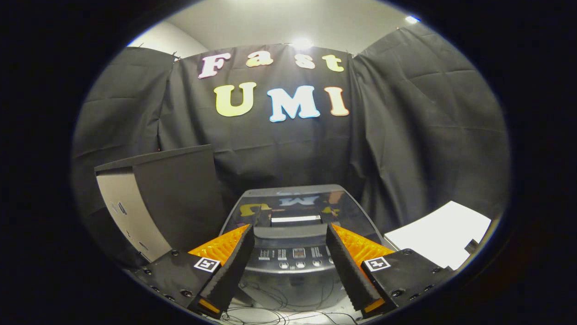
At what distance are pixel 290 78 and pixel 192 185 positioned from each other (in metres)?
1.10

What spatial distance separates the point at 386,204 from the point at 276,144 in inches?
35.02

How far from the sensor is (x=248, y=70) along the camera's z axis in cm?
99.4

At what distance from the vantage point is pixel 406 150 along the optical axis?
28.62 inches

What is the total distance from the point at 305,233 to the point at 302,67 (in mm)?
1329

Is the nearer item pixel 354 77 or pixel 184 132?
pixel 184 132

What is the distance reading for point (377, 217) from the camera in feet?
2.79

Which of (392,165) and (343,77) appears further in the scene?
(343,77)

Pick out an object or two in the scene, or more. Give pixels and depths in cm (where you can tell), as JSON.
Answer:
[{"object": "dark grey top-loading washing machine", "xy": [293, 253], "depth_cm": 23.1}, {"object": "pale side panel", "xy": [130, 207]}]

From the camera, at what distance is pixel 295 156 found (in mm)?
1029

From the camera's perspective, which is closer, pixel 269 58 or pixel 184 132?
pixel 184 132

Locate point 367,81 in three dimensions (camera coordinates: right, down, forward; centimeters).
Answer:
(67.2, -80.6, 98.6)

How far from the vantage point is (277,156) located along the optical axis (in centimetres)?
102.1

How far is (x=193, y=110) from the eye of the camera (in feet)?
2.98

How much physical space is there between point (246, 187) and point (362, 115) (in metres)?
1.07

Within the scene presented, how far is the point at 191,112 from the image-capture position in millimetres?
909

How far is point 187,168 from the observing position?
314mm

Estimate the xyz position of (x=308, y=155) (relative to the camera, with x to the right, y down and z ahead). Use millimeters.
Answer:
(139, -59, 1040)
